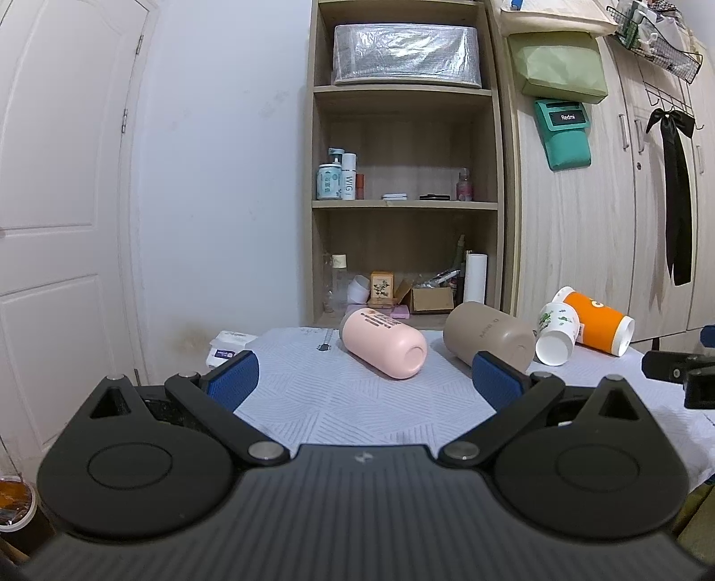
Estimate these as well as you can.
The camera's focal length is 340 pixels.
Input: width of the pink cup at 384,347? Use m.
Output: 0.059 m.
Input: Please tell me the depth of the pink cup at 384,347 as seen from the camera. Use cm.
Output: 36.0 cm.
